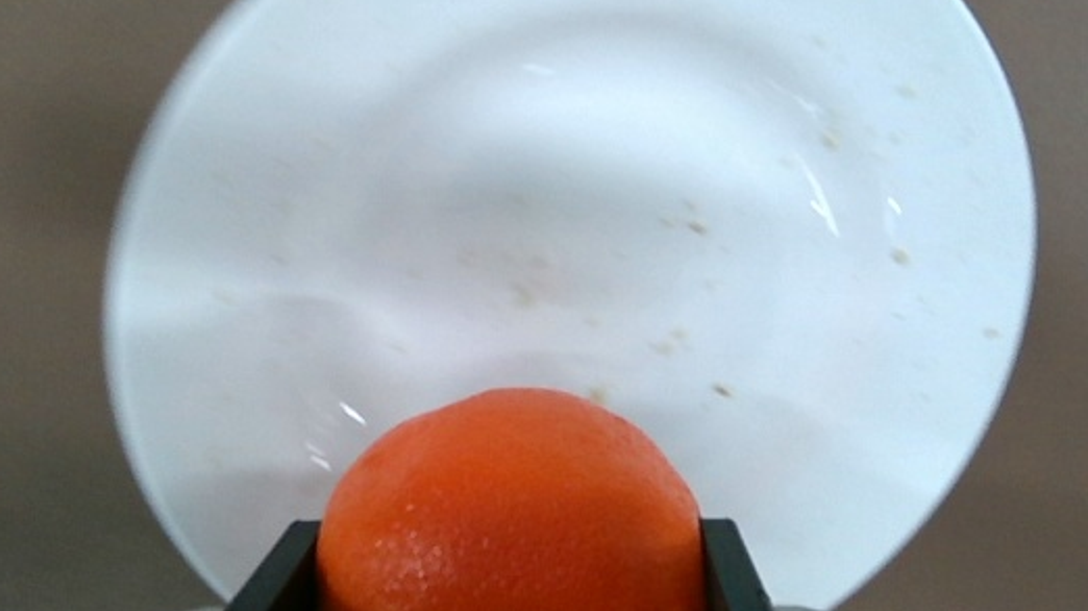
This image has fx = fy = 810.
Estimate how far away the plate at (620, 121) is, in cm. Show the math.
Real size ~ 21.0 cm
Edges: (119, 209), (1032, 225)
Size in pixels = sqrt((1032 - 119)**2 + (225 - 209)**2) = 913 px
Depth = focal length * real size / size in pixels = 810 * 21.0 / 913 = 18.6 cm
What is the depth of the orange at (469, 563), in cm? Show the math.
Real size ~ 6.6 cm
Edges: (317, 563), (701, 563)
Size in pixels = 701 - 317 = 384 px
Depth = focal length * real size / size in pixels = 810 * 6.6 / 384 = 13.9 cm
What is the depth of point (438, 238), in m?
0.20
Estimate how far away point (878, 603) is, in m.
0.28
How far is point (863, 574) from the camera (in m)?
0.24
